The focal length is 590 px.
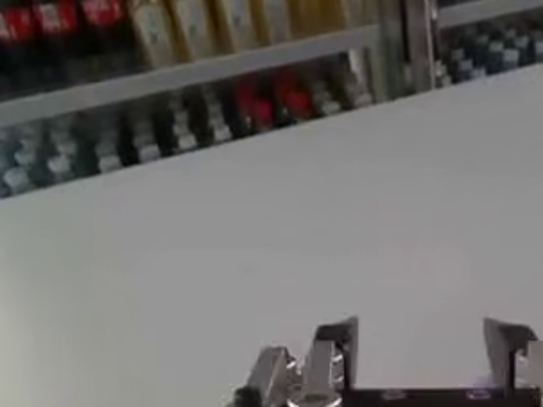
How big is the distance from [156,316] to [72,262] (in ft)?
0.378

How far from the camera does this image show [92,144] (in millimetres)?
1254

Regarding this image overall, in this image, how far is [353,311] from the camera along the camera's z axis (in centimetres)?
39.6

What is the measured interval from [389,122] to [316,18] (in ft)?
1.892

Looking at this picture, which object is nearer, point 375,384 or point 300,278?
point 375,384

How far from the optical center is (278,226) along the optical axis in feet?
1.629

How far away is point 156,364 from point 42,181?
33.82 inches

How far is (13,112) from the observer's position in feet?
3.559

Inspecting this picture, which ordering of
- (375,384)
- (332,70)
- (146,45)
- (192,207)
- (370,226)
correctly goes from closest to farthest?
(375,384), (370,226), (192,207), (146,45), (332,70)

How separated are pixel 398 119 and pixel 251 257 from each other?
247 millimetres

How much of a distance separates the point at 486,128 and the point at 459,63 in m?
0.775

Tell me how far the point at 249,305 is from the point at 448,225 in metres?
0.164

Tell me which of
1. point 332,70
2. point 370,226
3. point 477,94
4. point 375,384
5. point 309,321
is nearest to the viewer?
point 375,384

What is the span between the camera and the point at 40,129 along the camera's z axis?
127.6cm

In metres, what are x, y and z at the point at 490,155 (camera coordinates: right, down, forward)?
(0.203, -0.045, 0.525)

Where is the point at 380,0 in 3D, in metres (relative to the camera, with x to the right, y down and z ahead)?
(0.205, -0.379, 1.081)

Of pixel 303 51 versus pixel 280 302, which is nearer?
pixel 280 302

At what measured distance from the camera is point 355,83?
1.275 m

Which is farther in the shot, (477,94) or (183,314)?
(477,94)

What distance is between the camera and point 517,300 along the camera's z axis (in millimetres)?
369

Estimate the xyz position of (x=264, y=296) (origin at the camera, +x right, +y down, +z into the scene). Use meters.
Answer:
(-0.003, 0.066, 0.428)

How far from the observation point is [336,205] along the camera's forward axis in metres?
0.504

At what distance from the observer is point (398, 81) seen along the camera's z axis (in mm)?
1139
